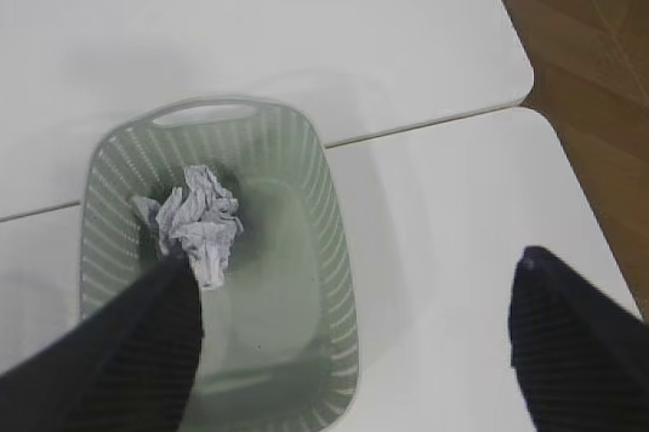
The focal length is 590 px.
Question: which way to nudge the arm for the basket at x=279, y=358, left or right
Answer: left

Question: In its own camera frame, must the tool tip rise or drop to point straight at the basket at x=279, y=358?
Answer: down

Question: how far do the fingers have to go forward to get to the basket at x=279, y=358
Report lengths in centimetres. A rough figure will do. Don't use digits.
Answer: twenty-two centimetres

